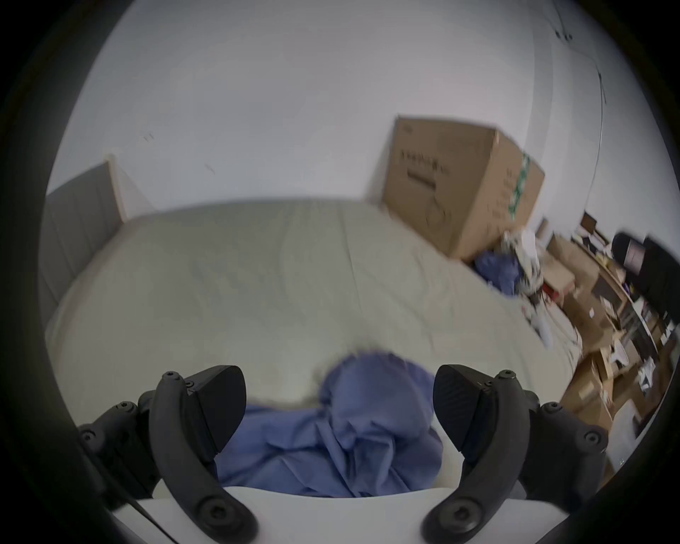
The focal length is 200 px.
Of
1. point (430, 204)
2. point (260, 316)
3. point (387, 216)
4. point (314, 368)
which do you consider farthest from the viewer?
point (387, 216)

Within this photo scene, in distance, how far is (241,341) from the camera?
325 millimetres

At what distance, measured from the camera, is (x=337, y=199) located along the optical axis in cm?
103.2

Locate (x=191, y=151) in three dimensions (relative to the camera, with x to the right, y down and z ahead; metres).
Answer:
(-0.687, -0.557, 0.644)

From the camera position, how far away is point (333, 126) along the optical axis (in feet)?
2.65

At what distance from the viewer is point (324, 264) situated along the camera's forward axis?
0.55 meters

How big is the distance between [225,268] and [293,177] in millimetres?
646

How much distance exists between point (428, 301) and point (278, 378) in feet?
1.30

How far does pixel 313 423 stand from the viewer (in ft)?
0.73

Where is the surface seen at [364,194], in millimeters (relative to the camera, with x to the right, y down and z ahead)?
(141, -450, 1100)

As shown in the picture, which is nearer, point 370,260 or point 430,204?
point 370,260

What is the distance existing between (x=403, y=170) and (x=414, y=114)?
1.437 ft

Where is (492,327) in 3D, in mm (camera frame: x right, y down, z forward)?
(414, 150, 432)

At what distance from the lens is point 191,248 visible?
0.52 meters

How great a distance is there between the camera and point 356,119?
81.3 cm

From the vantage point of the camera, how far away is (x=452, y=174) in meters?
0.58

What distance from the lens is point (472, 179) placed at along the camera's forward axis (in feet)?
1.68

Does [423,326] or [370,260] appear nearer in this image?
[423,326]

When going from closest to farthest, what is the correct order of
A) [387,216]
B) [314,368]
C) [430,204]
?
1. [314,368]
2. [430,204]
3. [387,216]

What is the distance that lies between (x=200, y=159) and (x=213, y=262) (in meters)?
0.62

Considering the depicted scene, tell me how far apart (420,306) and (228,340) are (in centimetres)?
43.0

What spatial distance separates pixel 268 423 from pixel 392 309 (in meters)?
0.34
